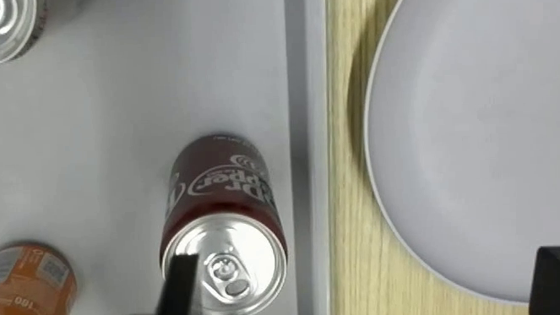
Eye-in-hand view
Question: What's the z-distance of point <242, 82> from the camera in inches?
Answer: Approximately 13.5in

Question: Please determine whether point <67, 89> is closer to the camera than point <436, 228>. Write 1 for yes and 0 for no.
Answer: 1

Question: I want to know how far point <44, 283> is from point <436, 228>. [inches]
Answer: Approximately 9.2in

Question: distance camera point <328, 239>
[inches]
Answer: Approximately 14.4in

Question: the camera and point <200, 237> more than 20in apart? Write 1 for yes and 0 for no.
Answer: 0

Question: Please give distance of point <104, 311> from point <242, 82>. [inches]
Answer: Approximately 6.7in

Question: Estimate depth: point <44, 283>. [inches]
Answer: Approximately 12.9in

